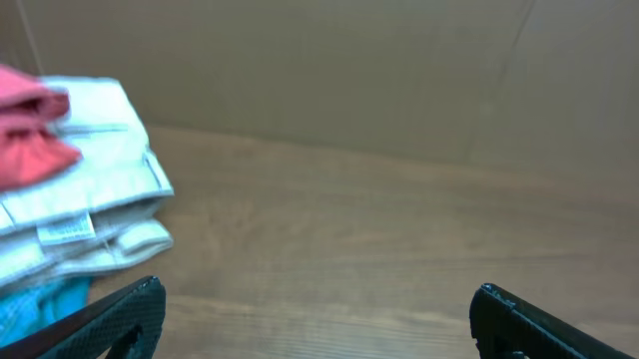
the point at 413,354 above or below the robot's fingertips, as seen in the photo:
below
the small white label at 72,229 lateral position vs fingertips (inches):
left by 8
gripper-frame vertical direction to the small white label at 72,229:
down
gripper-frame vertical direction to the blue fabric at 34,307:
down
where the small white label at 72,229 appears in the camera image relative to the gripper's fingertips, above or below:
above
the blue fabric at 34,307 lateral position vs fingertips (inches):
left by 9
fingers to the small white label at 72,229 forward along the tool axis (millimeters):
153
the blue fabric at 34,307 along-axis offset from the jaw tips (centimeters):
11
